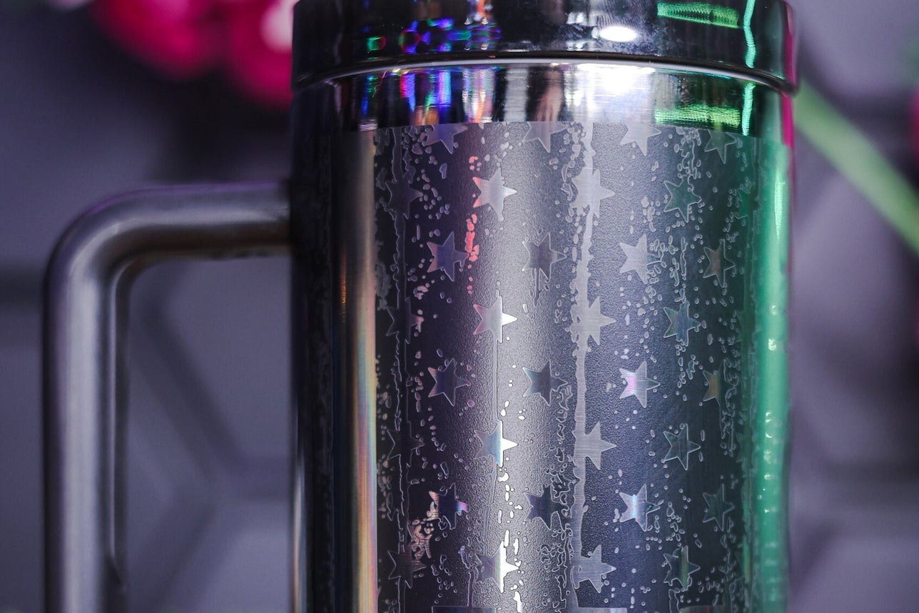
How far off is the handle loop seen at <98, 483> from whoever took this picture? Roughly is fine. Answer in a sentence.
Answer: Seen from the camera, the handle loop seen at <98, 483> lies at a depth of 48 cm.
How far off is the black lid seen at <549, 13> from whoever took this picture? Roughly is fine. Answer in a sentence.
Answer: Seen from the camera, the black lid seen at <549, 13> lies at a depth of 44 cm.
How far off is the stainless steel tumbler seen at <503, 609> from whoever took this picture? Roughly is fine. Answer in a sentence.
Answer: Seen from the camera, the stainless steel tumbler seen at <503, 609> lies at a depth of 44 cm.
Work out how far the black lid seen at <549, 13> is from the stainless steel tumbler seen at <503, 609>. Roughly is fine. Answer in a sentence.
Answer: The stainless steel tumbler seen at <503, 609> lies at a distance from the black lid seen at <549, 13> of about 11 cm.
